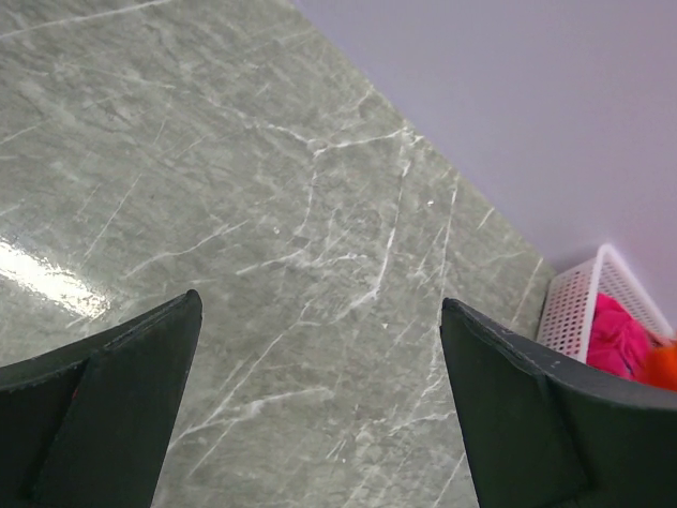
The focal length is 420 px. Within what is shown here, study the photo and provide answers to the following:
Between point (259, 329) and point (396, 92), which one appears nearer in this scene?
point (259, 329)

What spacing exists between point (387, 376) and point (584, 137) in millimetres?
395

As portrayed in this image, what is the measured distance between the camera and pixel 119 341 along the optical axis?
9.8 cm

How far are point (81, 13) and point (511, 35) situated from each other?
0.439m

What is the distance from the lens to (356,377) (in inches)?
18.69

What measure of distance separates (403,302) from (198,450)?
0.291 metres

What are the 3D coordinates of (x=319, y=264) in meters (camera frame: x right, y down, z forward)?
(-0.021, 0.012, 0.477)

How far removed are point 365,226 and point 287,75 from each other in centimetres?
20.5

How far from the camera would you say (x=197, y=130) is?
0.423 meters

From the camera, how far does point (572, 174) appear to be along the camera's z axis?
23.15 inches

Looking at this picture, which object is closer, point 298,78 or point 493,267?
point 298,78

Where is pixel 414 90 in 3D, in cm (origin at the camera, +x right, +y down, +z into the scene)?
(10.3, -22.3, 57.2)

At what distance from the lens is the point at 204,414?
374mm

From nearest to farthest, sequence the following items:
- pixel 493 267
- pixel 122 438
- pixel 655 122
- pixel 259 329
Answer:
1. pixel 122 438
2. pixel 259 329
3. pixel 655 122
4. pixel 493 267

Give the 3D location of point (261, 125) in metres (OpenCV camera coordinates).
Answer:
(-0.085, -0.143, 0.467)

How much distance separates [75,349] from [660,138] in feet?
2.043

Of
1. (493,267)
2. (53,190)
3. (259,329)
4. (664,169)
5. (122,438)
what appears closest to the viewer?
(122,438)

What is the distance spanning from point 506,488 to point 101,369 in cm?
9.2

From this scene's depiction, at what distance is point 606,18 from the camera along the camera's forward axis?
0.420 m

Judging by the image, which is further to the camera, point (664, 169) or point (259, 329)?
point (664, 169)

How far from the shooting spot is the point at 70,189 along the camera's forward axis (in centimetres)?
34.7

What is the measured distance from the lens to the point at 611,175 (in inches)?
22.32

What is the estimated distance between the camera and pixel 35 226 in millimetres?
328
